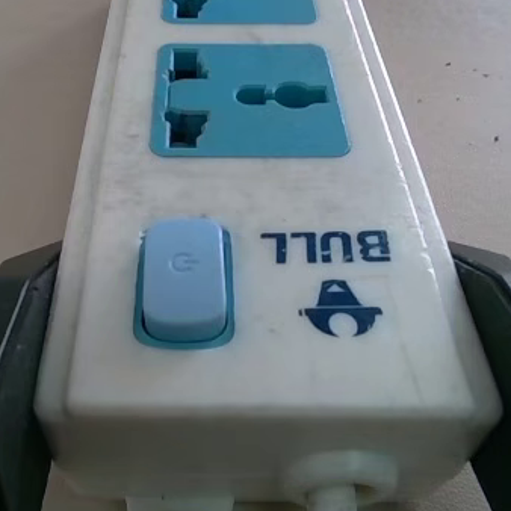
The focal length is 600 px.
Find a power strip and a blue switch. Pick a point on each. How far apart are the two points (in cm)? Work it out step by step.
Power strip: at (263, 337), depth ≈ 7.4 cm
Blue switch: at (185, 297), depth ≈ 7.4 cm
Gap in the image plane ≈ 1.1 cm
Depth gap = 7.4 - 7.4 = 0.0 cm
Distance = √(gap in the image plane² + depth gap²) = √(1.1² + 0.0²) = 1.1 cm
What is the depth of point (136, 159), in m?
0.09
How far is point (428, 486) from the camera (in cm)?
8.2
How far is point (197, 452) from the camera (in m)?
0.07
